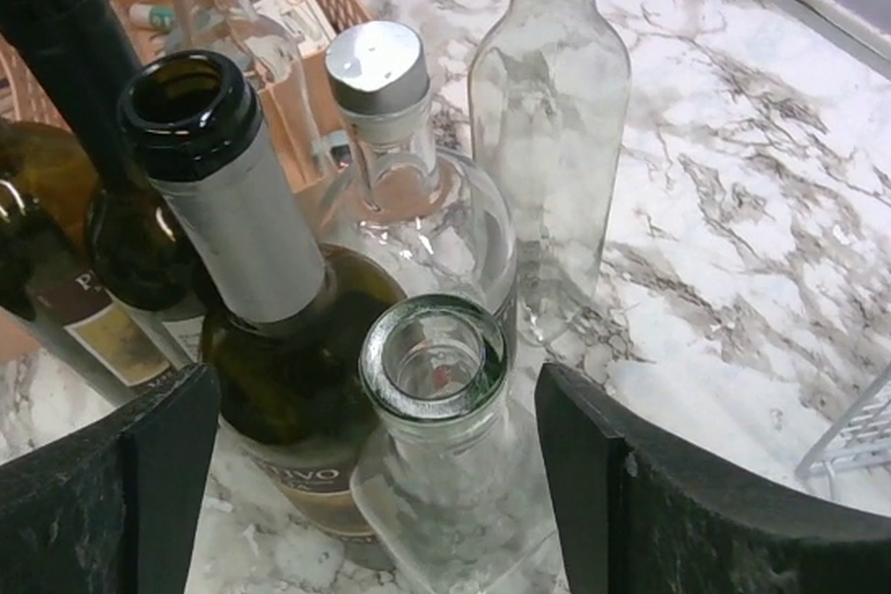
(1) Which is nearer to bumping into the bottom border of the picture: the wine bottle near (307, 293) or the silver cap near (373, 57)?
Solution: The wine bottle
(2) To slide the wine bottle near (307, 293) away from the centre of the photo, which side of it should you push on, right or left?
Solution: Right
